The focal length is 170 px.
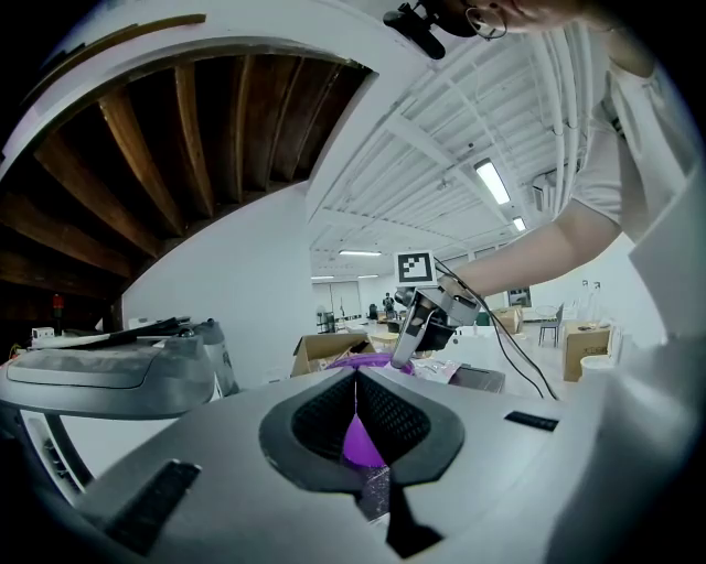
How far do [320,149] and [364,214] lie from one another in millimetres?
1561

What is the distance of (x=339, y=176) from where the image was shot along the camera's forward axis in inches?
58.29

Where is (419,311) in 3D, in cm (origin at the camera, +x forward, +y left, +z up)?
(25.6, -10.8, -4.5)

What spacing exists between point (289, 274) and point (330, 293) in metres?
3.665

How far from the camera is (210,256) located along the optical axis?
110.1 centimetres

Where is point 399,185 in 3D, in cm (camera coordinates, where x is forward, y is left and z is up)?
(203.2, -64.4, 134.2)

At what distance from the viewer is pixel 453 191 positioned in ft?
6.940

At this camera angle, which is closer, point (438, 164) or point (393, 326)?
point (438, 164)

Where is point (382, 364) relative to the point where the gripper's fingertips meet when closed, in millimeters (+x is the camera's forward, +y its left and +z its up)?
(224, -55, -120)

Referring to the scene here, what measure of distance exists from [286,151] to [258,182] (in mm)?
354

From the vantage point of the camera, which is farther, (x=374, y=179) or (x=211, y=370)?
(x=374, y=179)

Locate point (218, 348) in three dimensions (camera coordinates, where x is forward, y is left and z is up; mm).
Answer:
(773, 771, -377)

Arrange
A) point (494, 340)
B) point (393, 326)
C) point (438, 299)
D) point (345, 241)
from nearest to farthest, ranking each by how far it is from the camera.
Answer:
point (438, 299) → point (494, 340) → point (345, 241) → point (393, 326)

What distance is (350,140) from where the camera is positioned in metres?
1.063

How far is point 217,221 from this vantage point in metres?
1.131

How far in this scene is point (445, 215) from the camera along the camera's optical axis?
290.5 centimetres

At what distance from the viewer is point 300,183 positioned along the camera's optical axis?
1.593 metres

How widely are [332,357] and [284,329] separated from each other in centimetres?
58.7

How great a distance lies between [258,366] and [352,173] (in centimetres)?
223.6

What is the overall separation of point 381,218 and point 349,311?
3345 mm

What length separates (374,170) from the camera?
1.712 metres

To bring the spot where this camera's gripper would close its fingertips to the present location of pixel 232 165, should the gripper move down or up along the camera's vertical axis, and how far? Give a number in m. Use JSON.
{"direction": "up", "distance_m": 0.824}

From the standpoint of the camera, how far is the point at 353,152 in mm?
1195

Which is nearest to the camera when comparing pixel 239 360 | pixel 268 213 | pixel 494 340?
pixel 239 360

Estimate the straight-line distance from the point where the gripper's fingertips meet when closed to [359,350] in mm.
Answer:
1240

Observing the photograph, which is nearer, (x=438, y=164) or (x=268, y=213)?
(x=268, y=213)

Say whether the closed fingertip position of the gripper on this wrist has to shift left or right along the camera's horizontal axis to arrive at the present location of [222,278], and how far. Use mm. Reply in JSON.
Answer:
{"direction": "left", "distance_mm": 1069}
